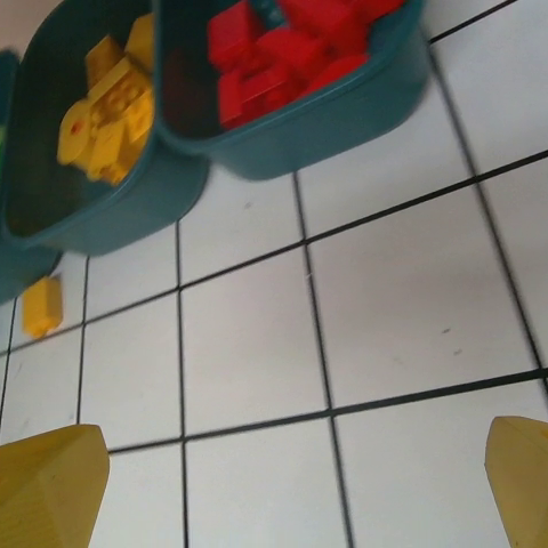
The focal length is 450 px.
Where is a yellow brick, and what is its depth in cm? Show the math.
Location: (41, 297)
Opposite edges: (42, 279), (42, 336)
Size in pixels = 336 - 279 = 57 px
Real size ≈ 4.7 cm
Distance from the camera = focal length · real size / size in pixels = 450 · 4.7 / 57 = 37.1 cm
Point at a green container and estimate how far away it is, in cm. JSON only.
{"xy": [364, 105], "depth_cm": 22.9}
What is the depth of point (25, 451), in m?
0.077
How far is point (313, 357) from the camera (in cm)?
24.7
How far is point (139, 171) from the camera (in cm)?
26.9
